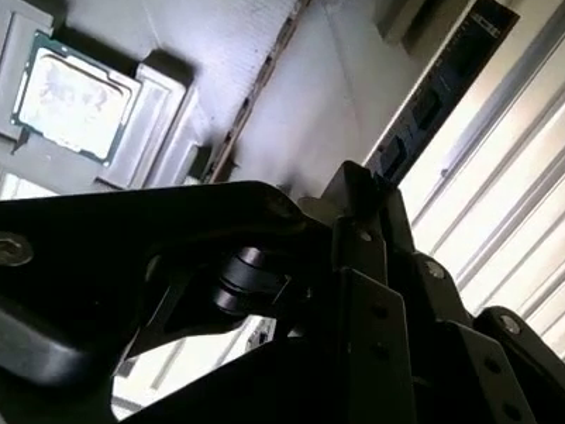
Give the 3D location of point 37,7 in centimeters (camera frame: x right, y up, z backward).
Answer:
(-8.0, 6.7, -19.1)

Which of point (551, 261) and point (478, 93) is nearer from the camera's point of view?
point (478, 93)

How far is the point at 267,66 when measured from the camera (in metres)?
0.204

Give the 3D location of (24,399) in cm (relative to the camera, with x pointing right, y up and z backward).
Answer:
(-3.1, -2.3, -7.1)

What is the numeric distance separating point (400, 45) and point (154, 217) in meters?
0.128

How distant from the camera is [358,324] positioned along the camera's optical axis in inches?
3.31

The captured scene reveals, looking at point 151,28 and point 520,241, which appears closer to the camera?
point 151,28

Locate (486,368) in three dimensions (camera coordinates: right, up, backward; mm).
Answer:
(32, -25, -85)

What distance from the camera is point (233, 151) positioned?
222 millimetres

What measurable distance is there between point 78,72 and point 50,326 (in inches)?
5.84

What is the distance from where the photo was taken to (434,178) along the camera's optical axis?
0.754 feet

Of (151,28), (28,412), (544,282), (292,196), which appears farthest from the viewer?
(544,282)

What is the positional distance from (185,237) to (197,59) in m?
0.127

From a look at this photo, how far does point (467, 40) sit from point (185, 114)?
11.9 centimetres

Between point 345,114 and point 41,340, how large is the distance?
0.525ft

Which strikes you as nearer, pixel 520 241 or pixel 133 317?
pixel 133 317

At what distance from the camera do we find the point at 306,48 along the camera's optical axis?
200 mm

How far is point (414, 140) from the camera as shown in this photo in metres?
0.137

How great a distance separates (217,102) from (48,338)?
0.153 metres

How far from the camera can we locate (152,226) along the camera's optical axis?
0.304 ft

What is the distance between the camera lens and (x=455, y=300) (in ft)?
0.368

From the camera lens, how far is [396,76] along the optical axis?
203mm

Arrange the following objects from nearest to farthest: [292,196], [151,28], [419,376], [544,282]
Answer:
[419,376]
[151,28]
[292,196]
[544,282]
